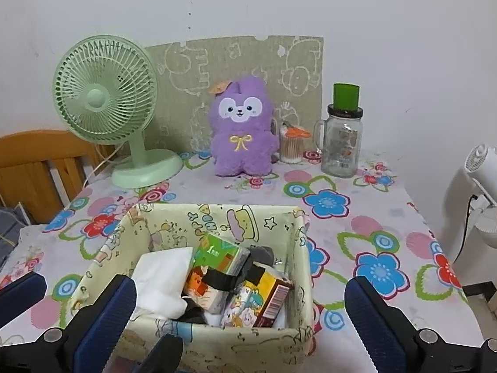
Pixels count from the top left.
Input: Which way across the photo must the white cloth at 159,274 be dragged so that it reaches the green lid at 345,95? Answer right or left.
Output: Right
Input: In the picture, would the purple plush at 240,112 be moved right or left to get to the white cloth at 159,274?
Output: Left
Input: If the robot picked up the green lid at 345,95 and set it down at the white cloth at 159,274, would the object move farther from the camera or closer to the camera?
Output: Closer
Input: Which vertical direction in the frame gets the purple plush at 240,112 over to the white cloth at 159,274?
Output: Down
Input: Which direction on screen, down or up, brings the green lid at 345,95 to the white cloth at 159,274?
Output: Down
Input: Depth from the camera, the white cloth at 159,274 as reference: is the purple plush at 240,112 farther or closer?
Output: Farther
Input: Would the purple plush at 240,112 be too wide for fingers opened to 0.16 meters? Yes or no?
Output: No
